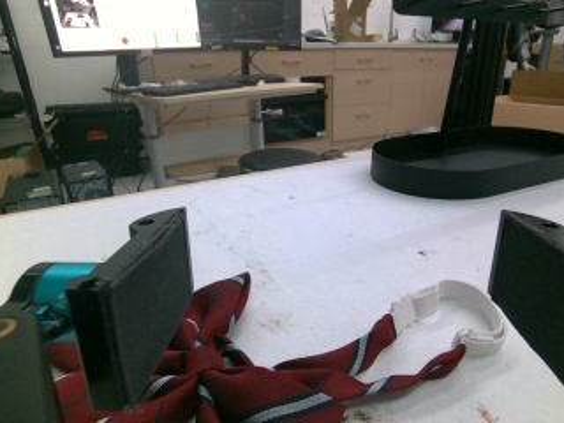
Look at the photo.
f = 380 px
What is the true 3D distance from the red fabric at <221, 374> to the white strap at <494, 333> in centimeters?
12.9

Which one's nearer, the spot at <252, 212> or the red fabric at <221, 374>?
red fabric at <221, 374>

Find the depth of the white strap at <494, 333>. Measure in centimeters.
17.8

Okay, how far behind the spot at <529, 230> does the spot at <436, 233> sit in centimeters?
22.1

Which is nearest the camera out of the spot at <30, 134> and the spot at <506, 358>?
spot at <506, 358>

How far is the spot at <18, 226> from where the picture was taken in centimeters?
35.8

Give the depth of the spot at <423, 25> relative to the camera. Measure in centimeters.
334.5

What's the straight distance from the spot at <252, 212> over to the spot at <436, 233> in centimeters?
16.5

